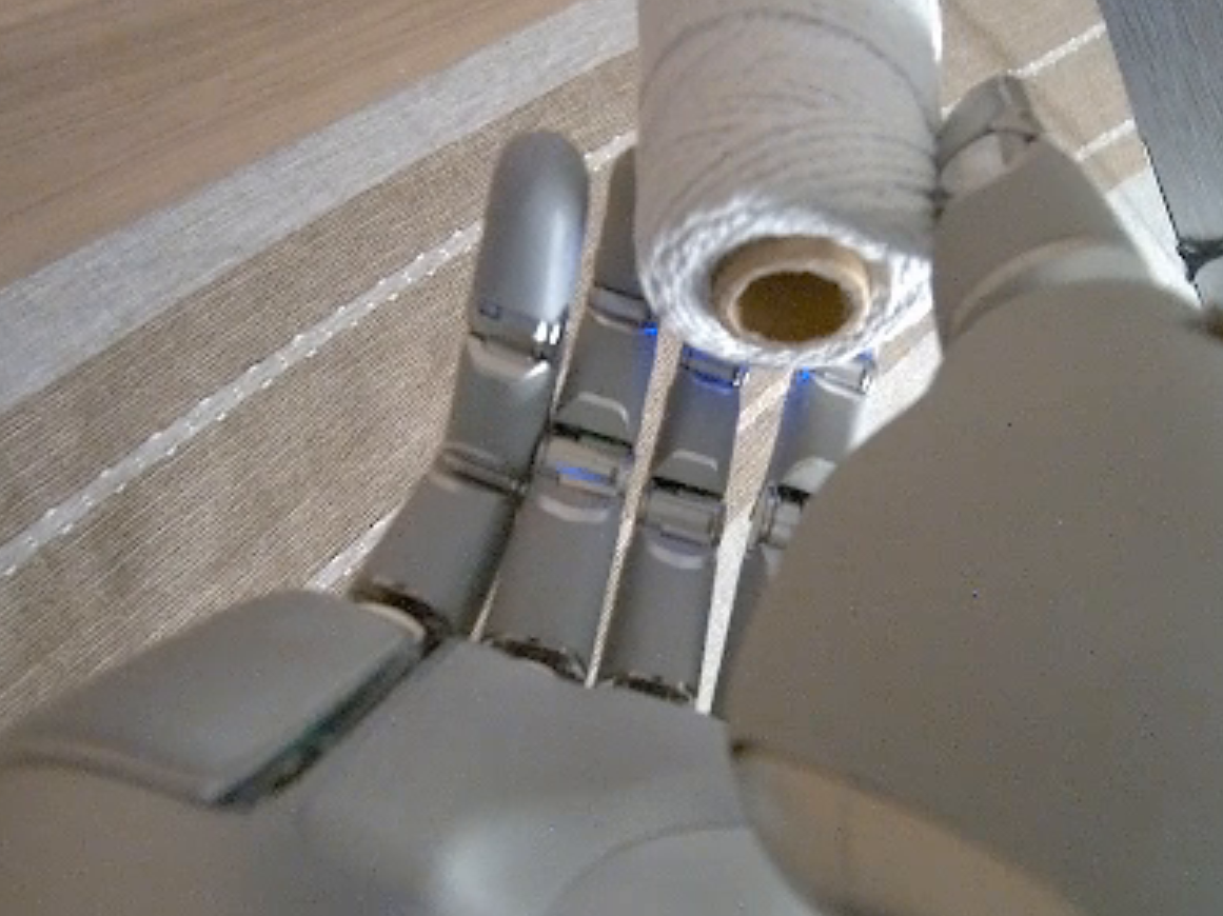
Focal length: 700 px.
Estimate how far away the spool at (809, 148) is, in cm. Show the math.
Actual size ≈ 4.3 cm
Endpoints: (636, 148), (937, 148)
Apparent size = 937 − 636 = 301 px
Depth = focal length × actual size ÷ apparent size = 700 × 4.3 ÷ 301 = 10.0 cm
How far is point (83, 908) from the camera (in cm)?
4.6
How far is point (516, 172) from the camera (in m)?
0.11
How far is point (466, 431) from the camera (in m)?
0.11
